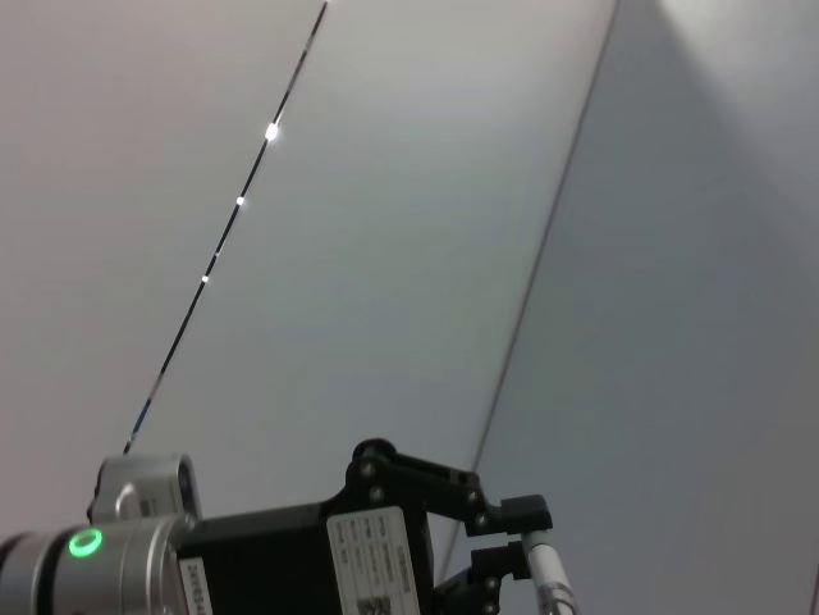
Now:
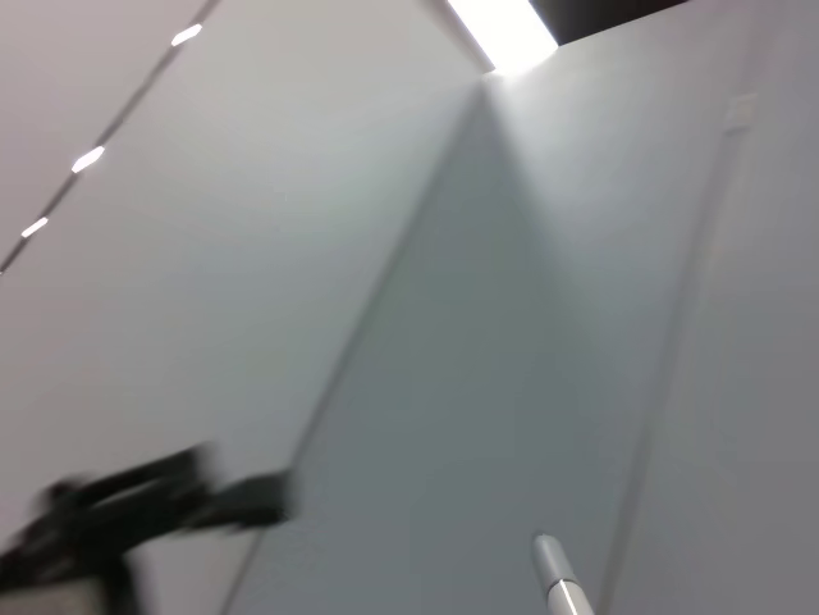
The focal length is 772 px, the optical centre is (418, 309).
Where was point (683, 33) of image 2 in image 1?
out of view
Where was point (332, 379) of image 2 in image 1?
[538, 273]
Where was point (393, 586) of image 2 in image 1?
[621, 455]
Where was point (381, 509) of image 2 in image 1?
[602, 387]
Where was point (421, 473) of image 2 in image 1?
[638, 350]
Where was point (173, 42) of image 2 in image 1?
out of view
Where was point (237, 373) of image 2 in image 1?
[449, 277]
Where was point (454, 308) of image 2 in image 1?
[656, 185]
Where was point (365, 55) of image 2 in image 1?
out of view
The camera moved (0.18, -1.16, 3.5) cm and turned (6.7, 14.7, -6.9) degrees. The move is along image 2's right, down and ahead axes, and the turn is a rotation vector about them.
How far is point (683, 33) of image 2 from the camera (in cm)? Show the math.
In image 1: out of view, so can't triangulate
Depth by eye ≈ 86.0 cm
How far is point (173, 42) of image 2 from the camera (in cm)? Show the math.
In image 1: out of view, so can't triangulate
Depth by eye ≈ 83.3 cm
